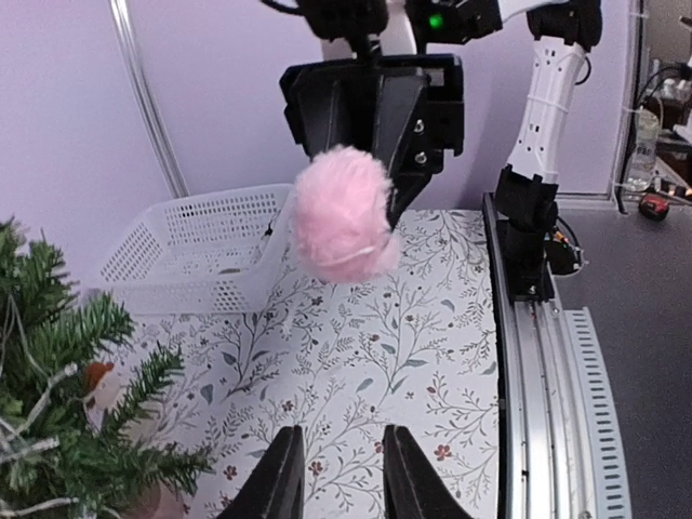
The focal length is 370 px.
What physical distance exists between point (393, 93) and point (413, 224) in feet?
1.730

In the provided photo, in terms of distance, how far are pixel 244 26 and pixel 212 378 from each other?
636mm

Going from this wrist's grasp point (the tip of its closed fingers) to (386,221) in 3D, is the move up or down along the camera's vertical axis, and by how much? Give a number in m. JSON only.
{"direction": "up", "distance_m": 0.065}

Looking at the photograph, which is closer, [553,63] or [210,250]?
[553,63]

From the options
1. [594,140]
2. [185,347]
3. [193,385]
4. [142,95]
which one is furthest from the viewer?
[142,95]

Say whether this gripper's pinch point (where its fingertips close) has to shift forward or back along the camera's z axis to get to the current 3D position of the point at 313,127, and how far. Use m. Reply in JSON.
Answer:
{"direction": "forward", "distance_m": 0.073}

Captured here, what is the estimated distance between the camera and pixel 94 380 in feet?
1.087

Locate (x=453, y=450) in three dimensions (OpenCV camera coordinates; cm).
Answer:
(11.3, 20.0, 33.0)

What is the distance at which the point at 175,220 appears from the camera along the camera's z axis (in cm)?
70.0

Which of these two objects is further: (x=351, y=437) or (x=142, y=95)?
(x=142, y=95)

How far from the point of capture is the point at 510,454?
311 millimetres

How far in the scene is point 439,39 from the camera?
242 millimetres

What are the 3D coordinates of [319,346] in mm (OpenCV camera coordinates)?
(-31, 122, 477)

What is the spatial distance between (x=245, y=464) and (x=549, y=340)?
39.3cm

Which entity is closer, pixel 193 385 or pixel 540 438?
pixel 540 438

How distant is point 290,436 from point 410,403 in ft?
1.101

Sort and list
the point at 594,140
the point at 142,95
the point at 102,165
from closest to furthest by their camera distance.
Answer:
the point at 594,140 < the point at 102,165 < the point at 142,95

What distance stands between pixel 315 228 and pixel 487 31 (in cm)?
23.3

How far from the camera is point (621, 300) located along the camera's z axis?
0.430 m

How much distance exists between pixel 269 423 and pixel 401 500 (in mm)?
363

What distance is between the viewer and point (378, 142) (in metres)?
0.155

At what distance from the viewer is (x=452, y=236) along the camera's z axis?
626 millimetres

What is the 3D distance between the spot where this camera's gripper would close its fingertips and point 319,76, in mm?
168

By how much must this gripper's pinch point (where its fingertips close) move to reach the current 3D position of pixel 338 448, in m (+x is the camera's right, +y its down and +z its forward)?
(-0.004, 0.154, 0.262)

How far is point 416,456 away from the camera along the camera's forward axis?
0.074m

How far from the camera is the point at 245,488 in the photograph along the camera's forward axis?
6.3 cm

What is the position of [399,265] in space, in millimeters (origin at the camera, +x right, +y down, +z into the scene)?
(91, 17, 586)
